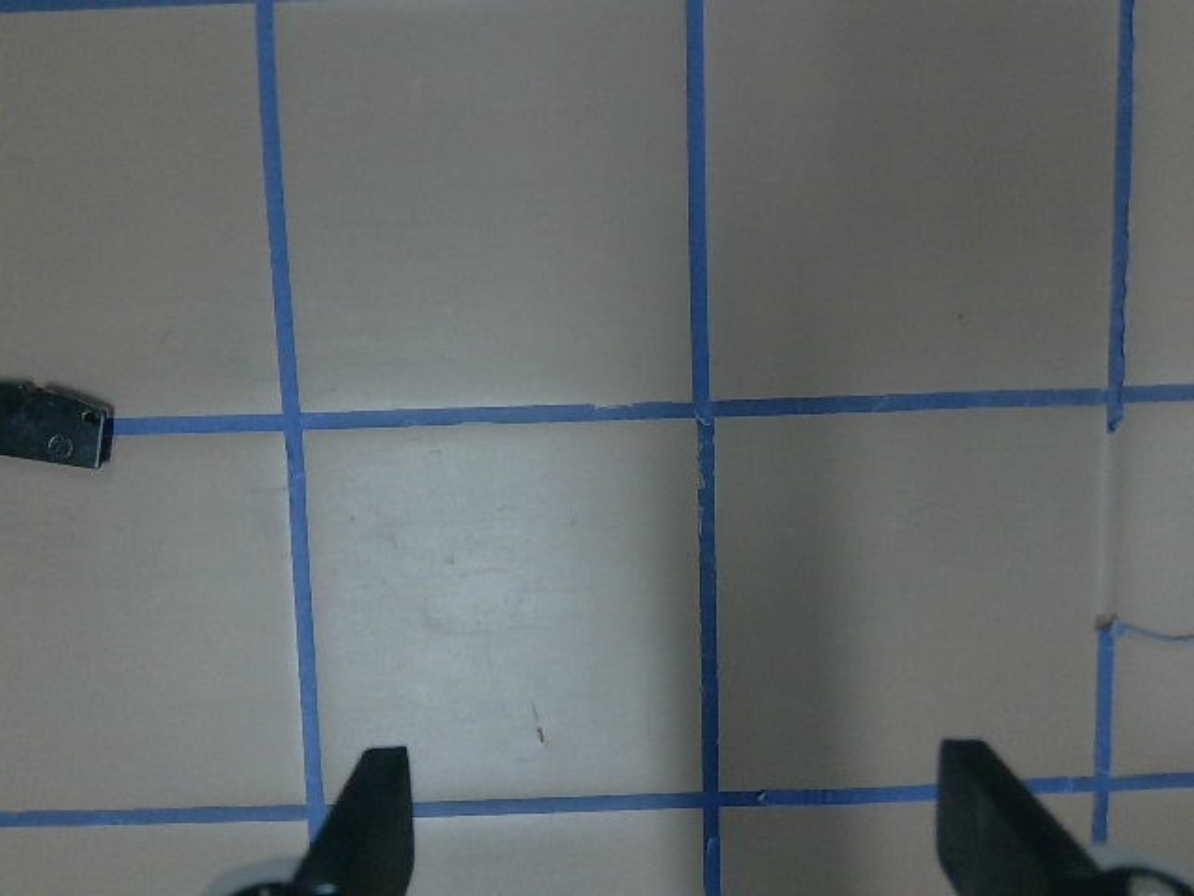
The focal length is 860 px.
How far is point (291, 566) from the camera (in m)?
0.515
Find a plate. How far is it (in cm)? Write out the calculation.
Pixel: (47, 426)
Opposite edges: (49, 461), (60, 388)
Apparent size = sqrt((60 - 49)^2 + (461 - 388)^2) = 74 px
Real size ≈ 4.3 cm
Depth = focal length * real size / apparent size = 860 * 4.3 / 74 = 50.0 cm
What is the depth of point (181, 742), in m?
0.525
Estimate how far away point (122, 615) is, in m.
0.517
